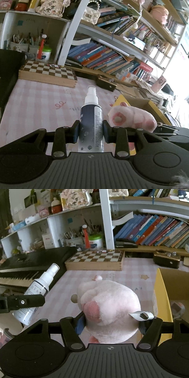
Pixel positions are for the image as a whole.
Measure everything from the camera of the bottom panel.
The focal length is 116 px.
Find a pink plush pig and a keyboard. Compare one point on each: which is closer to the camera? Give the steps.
Pink plush pig: pixel (109, 307), depth ≈ 9.4 cm
Keyboard: pixel (25, 271), depth ≈ 58.6 cm
Depths: 9.4 < 58.6
Closer to the camera: pink plush pig
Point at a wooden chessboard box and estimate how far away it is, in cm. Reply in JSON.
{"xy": [95, 261], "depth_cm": 50.6}
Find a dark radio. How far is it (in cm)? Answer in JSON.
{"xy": [166, 259], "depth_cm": 48.0}
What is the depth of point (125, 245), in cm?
62.0
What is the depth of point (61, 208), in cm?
55.2
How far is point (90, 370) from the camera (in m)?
0.04
